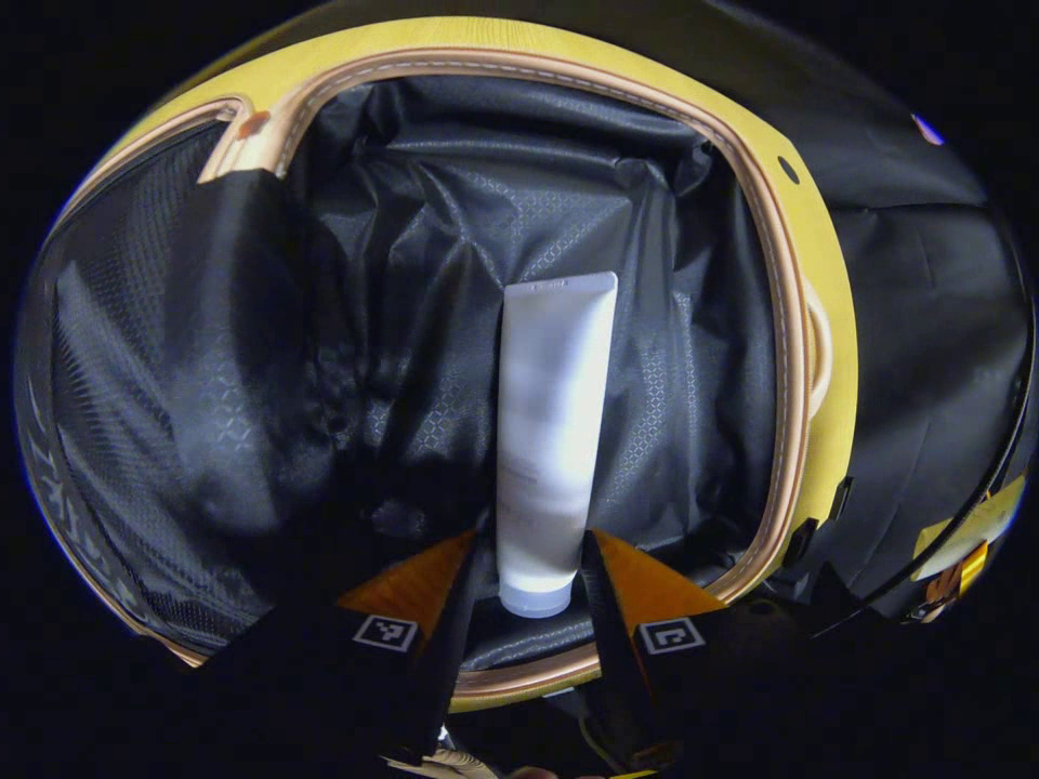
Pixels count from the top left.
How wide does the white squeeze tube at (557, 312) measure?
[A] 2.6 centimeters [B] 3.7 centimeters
[B]

